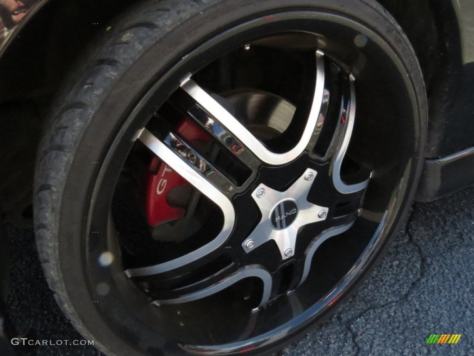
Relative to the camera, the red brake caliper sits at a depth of one thousand one hundred sixty-three millimetres.
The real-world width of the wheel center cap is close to fifty-three millimetres.
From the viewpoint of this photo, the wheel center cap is one thousand one hundred eighty-nine millimetres away.
